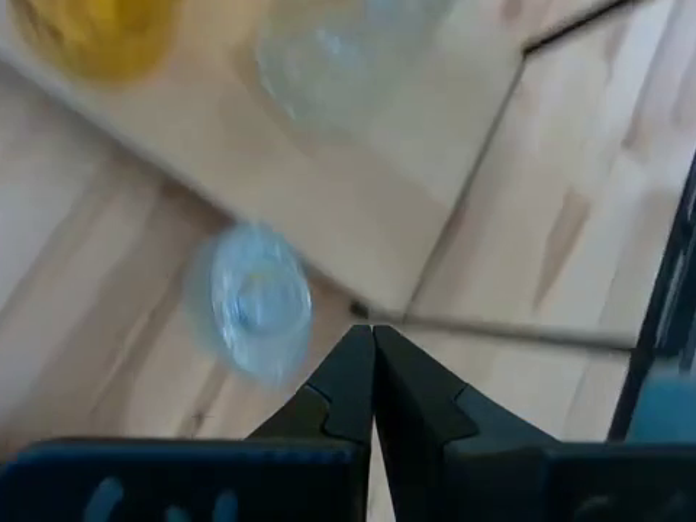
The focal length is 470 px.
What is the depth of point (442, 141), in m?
0.273
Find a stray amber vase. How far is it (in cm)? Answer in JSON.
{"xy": [103, 38], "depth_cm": 19.6}
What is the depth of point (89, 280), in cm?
23.1
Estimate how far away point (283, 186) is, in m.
0.230
